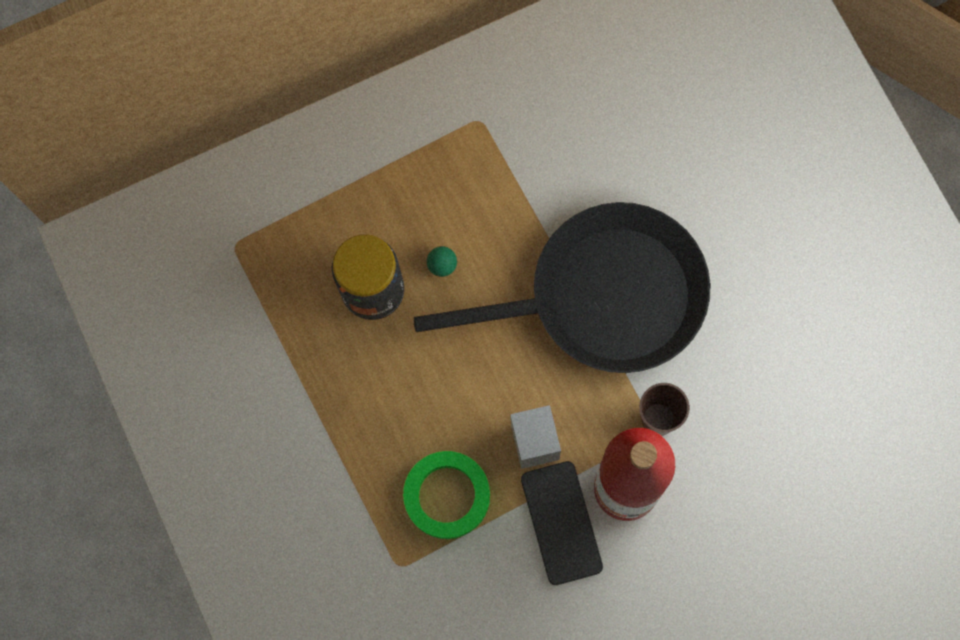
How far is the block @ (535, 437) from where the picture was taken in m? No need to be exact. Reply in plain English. About 2.1 meters.
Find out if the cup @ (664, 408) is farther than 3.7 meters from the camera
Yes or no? no
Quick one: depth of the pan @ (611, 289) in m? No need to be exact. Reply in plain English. That's 2.2 meters.
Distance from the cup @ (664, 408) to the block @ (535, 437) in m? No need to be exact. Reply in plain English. It's about 0.2 meters.
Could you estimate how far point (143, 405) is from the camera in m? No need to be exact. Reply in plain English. It's roughly 2.2 meters from the lens.
